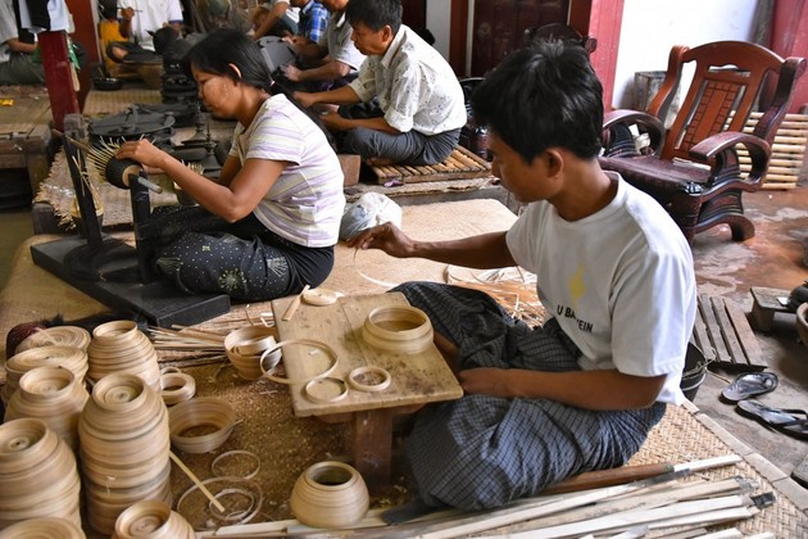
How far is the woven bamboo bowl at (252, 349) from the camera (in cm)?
245.3
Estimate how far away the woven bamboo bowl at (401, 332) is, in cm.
207.0
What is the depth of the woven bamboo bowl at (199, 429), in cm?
224.2
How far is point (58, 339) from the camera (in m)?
2.252
